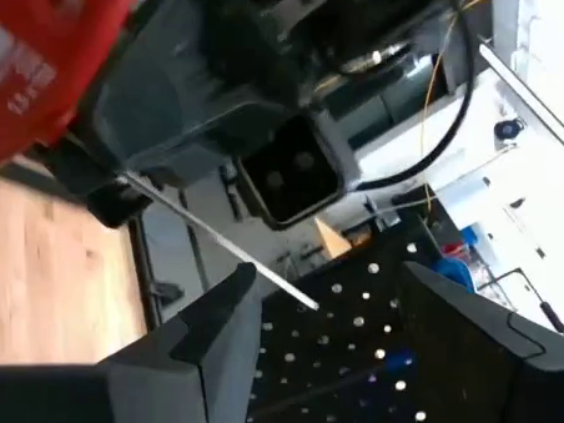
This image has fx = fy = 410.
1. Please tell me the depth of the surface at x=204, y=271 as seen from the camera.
2.425 m
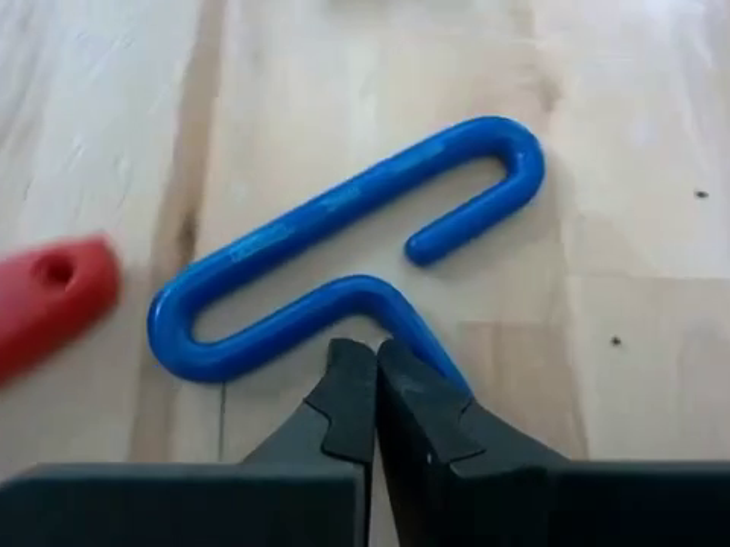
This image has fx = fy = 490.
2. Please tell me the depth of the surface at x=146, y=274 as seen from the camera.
0.114 m
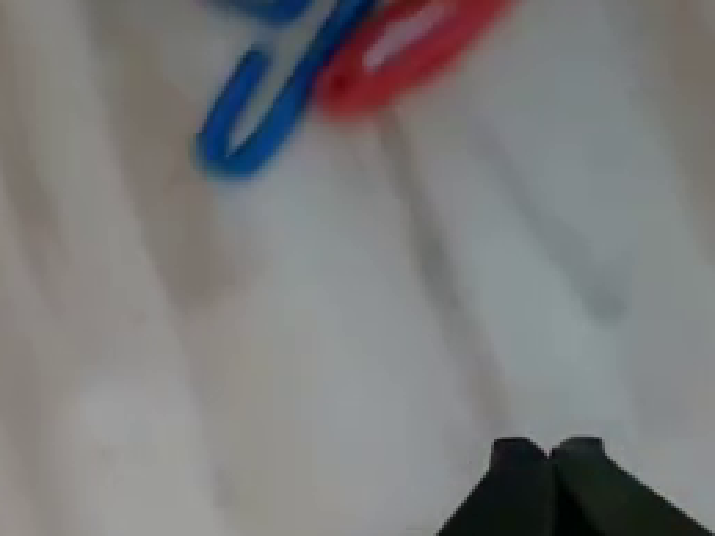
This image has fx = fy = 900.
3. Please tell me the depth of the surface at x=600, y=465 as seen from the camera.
0.091 m
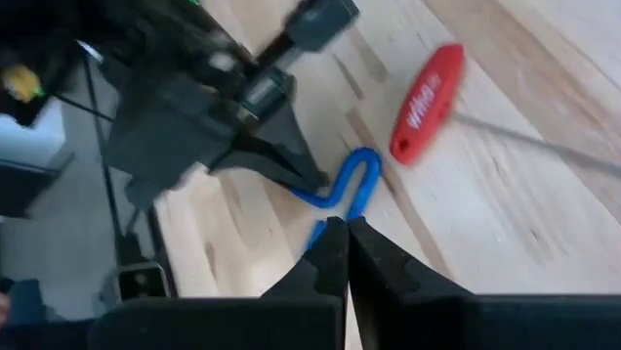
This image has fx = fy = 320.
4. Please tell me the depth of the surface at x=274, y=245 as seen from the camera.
0.253 m
